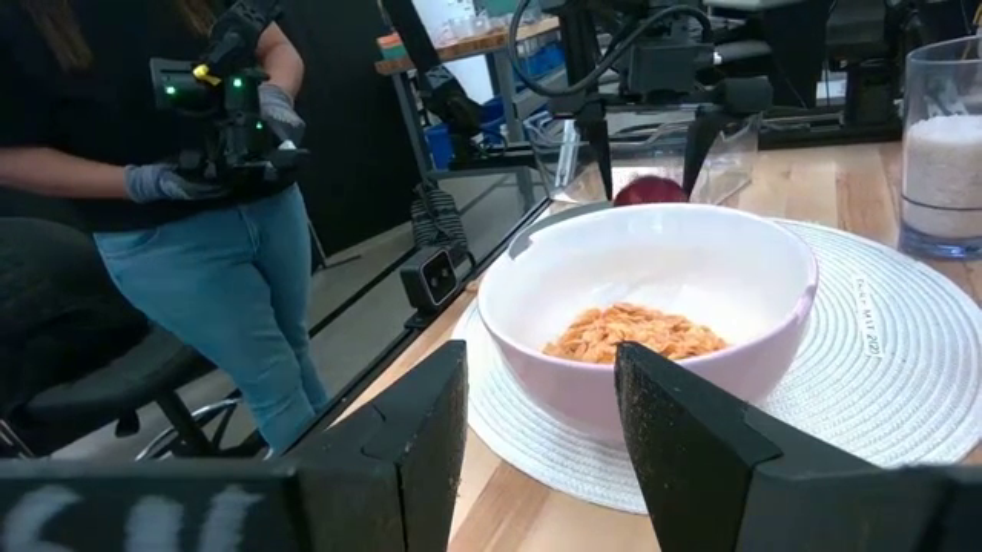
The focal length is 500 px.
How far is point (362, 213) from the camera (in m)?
3.250
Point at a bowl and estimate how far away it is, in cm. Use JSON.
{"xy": [708, 262], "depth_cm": 33.3}
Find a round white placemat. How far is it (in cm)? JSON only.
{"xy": [878, 390], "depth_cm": 28.6}
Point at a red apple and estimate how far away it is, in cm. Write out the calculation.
Pixel: (652, 189)
Endpoints: (619, 191), (682, 187)
Size in pixels = sqrt((682 - 619)^2 + (191 - 187)^2) = 63 px
Physical size ≈ 5.6 cm
Distance = focal length * physical size / size in pixels = 500 * 5.6 / 63 = 44.4 cm
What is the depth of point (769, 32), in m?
1.031
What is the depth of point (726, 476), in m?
0.067
